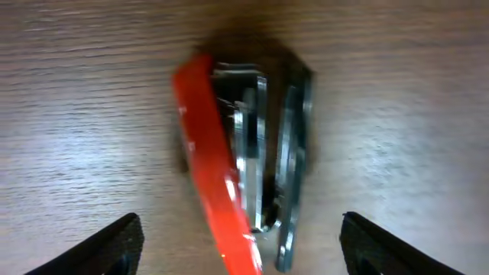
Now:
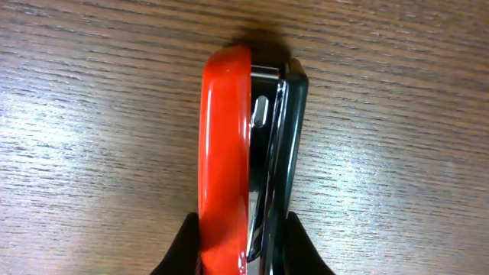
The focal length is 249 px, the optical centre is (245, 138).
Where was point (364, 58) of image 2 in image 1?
[312, 46]
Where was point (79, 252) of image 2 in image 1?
hidden
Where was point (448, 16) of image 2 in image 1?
out of view
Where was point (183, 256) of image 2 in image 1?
on the gripper
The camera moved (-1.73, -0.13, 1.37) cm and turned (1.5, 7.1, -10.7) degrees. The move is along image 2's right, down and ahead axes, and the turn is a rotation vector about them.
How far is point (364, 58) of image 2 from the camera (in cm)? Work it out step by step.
In image 1: (312, 46)
Lens distortion: small
Corrected for the turn = (312, 46) rotated by (-1.5, -7.1, 10.7) degrees = (294, 66)
Disparity in x = 294 − 364 = -70 px
Pixels from centre = 294 − 245 = 49 px
Depth = (focal length × move right − pixels from centre × move ahead) ÷ disparity = (249 × (-1.73) − 49 × 1.37) ÷ (-70) = (-430.77 − 67.13) ÷ (-70) = -497.9 ÷ (-70) = 7.1 cm
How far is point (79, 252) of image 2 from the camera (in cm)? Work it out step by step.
In image 1: hidden, so can't triangulate
Estimated depth ≈ 11.1 cm
